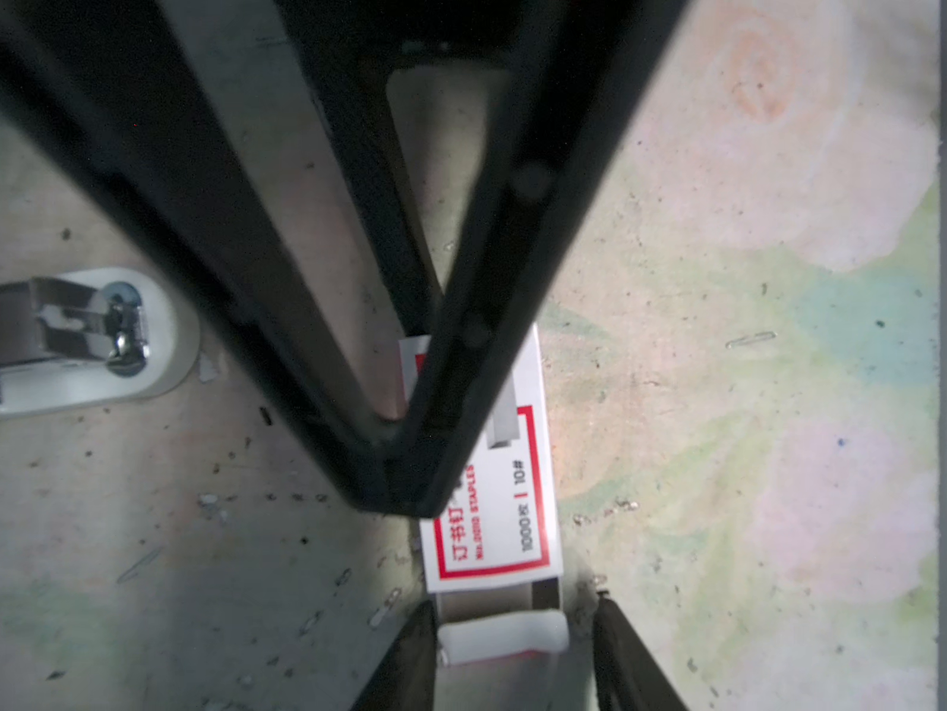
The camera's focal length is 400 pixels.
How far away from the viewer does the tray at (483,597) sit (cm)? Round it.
Somewhere near 9 cm.
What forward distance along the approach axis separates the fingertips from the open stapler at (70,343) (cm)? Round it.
1 cm along the approach axis.
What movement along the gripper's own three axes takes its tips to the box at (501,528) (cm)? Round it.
Looks like 0 cm to the left, 2 cm up and 0 cm forward.
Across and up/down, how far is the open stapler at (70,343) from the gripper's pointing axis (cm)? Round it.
The sideways and vertical offset from the gripper's axis to the open stapler at (70,343) is 8 cm to the left and 6 cm up.
